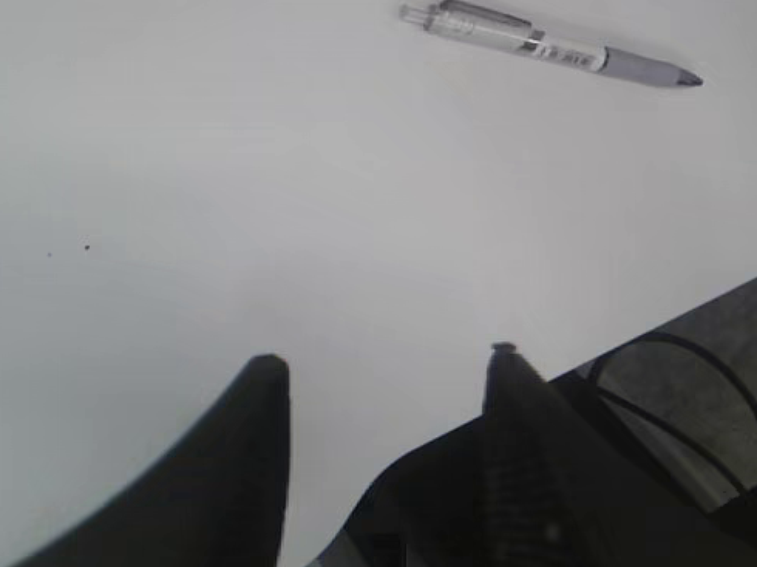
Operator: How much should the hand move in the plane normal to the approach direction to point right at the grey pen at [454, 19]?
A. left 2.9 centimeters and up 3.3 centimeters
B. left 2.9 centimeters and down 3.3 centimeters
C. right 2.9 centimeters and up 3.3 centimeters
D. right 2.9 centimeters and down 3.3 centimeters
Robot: C
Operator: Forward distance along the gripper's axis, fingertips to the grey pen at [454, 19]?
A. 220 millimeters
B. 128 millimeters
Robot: A
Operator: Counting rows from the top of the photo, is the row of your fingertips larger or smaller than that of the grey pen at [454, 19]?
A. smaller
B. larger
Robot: B
